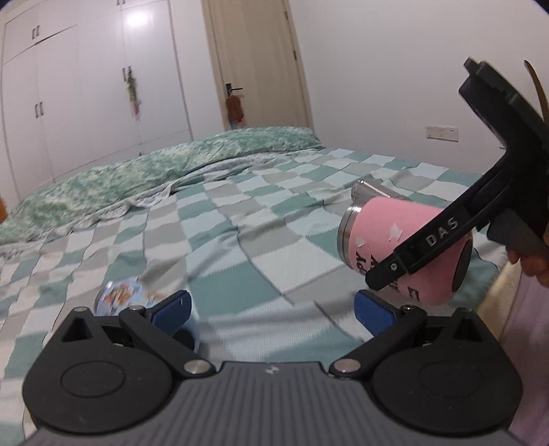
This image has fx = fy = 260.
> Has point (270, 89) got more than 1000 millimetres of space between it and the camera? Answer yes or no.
Yes.
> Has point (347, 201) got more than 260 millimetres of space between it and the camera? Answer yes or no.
Yes.
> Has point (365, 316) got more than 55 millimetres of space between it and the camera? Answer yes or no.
Yes.
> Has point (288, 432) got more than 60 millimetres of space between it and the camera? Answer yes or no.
No.
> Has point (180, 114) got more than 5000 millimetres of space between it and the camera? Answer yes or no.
No.
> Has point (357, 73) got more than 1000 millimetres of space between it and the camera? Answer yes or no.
Yes.
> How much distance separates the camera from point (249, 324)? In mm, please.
259 millimetres.
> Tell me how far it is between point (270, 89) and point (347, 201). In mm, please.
2087 millimetres.
